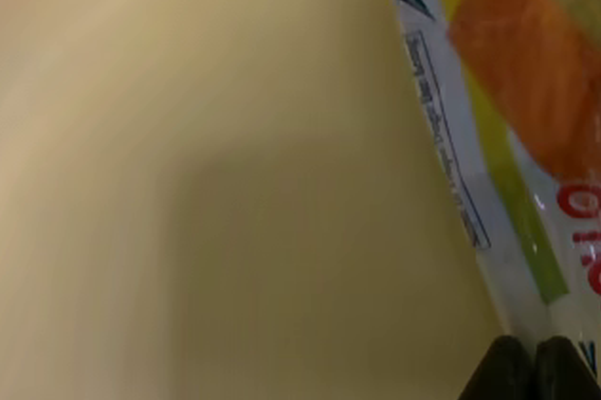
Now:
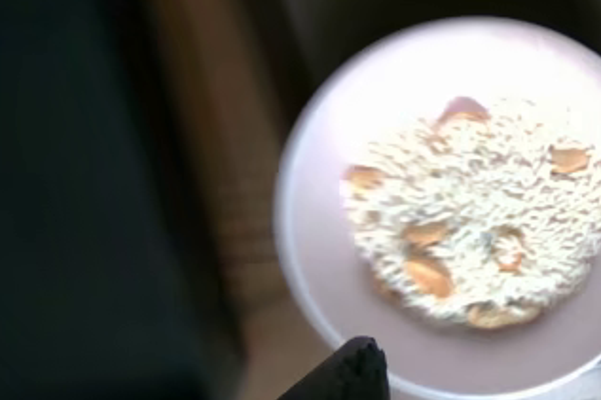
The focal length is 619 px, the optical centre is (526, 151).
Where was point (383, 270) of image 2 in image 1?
out of view
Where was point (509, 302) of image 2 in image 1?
out of view
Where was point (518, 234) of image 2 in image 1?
out of view
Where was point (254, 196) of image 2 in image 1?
out of view
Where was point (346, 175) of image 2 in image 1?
out of view
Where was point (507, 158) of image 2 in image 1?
out of view
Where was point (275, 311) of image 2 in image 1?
out of view
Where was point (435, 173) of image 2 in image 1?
out of view
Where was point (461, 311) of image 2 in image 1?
out of view
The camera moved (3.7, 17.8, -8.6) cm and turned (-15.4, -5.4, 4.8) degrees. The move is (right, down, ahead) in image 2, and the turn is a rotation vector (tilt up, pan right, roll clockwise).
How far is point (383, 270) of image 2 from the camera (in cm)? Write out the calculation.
Same point in image 1: out of view, so can't triangulate
Estimated depth: about 21.3 cm
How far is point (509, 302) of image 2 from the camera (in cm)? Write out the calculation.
Same point in image 1: out of view, so can't triangulate
Estimated depth: about 21.5 cm
